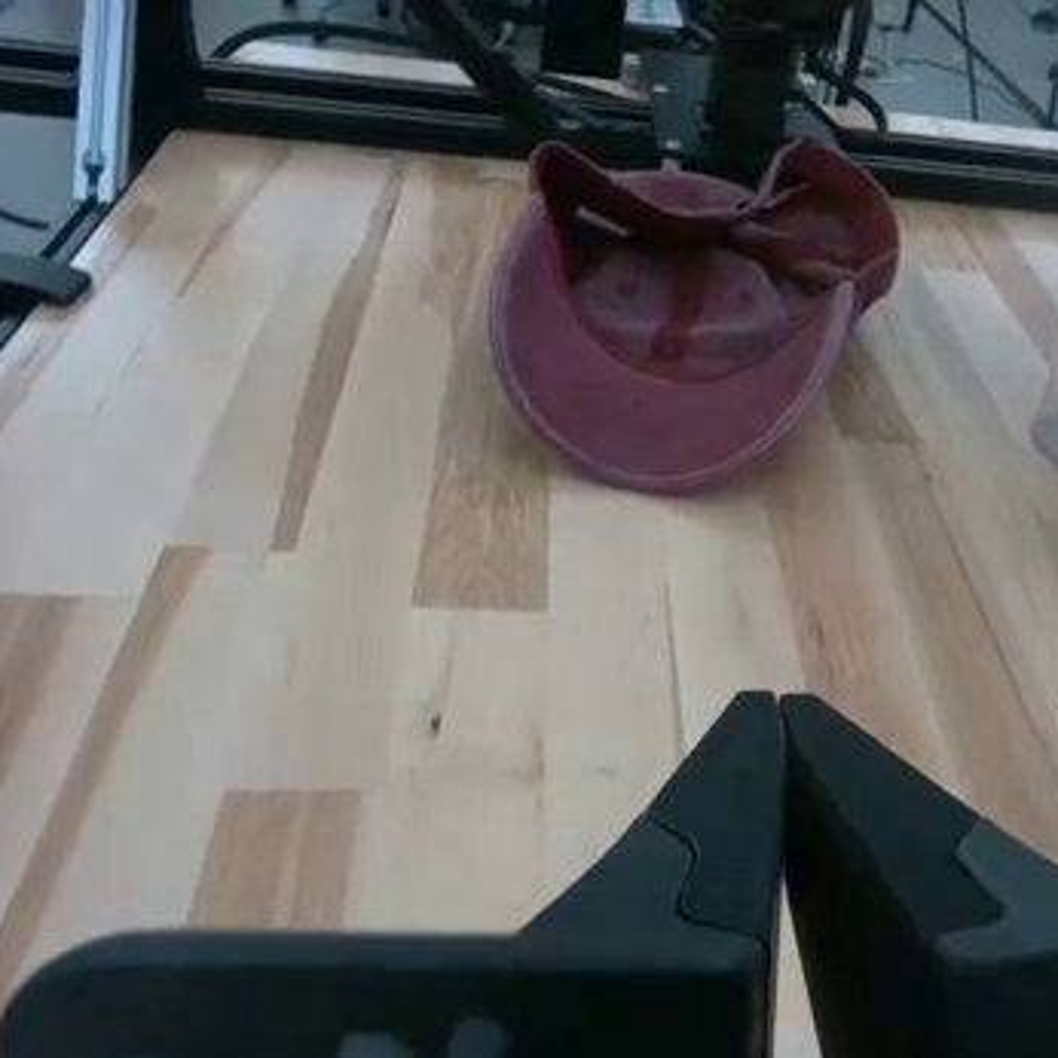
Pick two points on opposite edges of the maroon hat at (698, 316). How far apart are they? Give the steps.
Actual size: about 16.1 cm
Edges: (490, 319), (857, 315)
Apparent size = sqrt((857 - 490)^2 + (319 - 315)^2) = 367 px
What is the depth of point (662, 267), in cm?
51.3
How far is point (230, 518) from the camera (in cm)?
35.9
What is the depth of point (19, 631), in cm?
30.9
